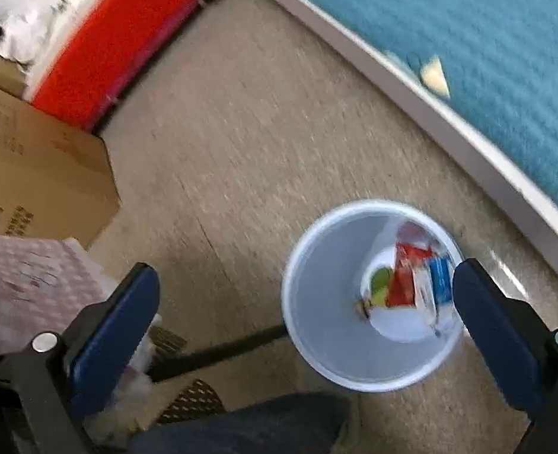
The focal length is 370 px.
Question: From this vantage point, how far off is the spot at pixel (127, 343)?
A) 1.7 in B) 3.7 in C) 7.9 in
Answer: B

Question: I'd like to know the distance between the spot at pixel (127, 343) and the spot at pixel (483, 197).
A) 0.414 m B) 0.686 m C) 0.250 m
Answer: B

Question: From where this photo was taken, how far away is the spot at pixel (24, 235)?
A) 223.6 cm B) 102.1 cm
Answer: B

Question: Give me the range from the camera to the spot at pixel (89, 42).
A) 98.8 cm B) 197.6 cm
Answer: A

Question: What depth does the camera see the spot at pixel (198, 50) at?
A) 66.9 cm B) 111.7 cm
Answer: B

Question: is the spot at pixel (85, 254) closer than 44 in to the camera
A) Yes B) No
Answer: A

